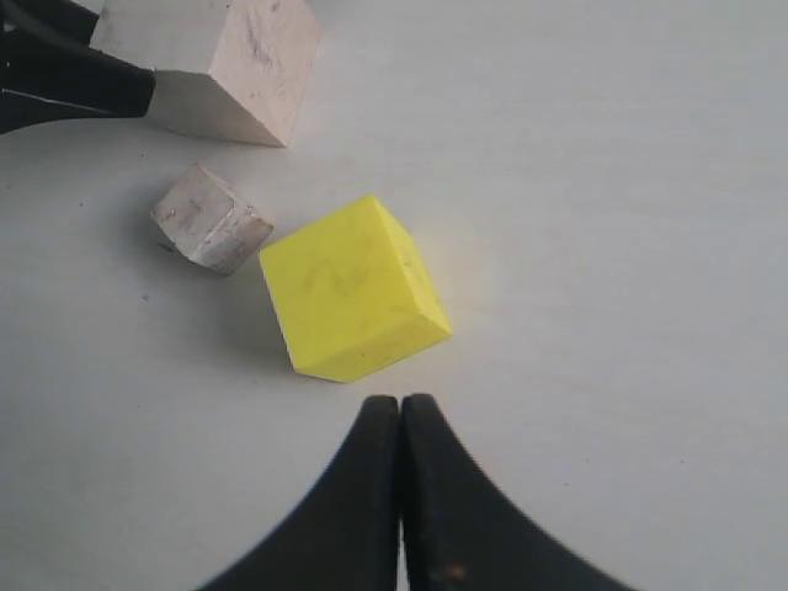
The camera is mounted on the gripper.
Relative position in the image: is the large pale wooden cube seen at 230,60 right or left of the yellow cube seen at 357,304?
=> left
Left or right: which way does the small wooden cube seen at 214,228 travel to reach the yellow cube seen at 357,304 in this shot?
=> right
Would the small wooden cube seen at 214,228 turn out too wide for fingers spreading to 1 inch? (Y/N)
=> Y
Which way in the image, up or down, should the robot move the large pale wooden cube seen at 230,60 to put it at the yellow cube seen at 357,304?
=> down
